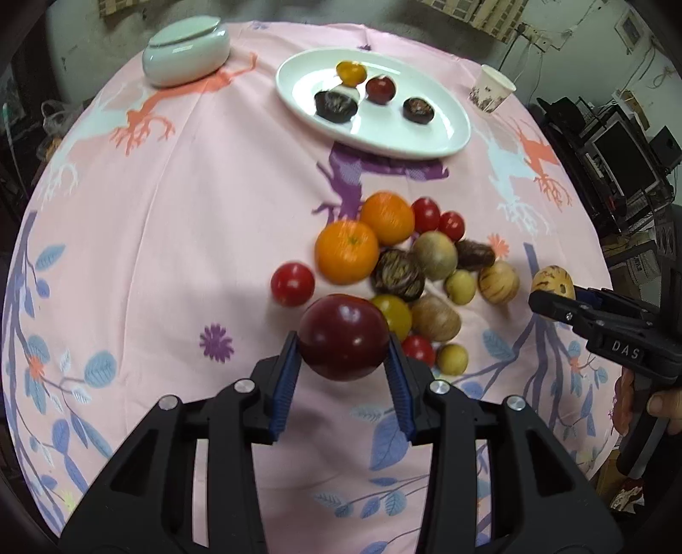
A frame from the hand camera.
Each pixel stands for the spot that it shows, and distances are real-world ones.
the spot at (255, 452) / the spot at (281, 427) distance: 0.115 meters.
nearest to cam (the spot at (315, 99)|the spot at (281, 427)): The spot at (281, 427).
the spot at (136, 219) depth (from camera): 0.175 meters.
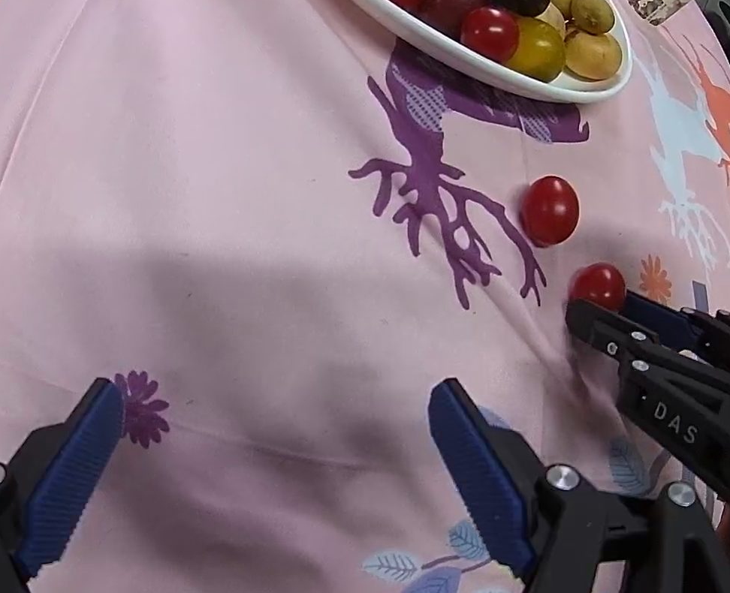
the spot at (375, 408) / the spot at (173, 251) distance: 0.099 meters.
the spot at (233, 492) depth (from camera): 0.151 meters.
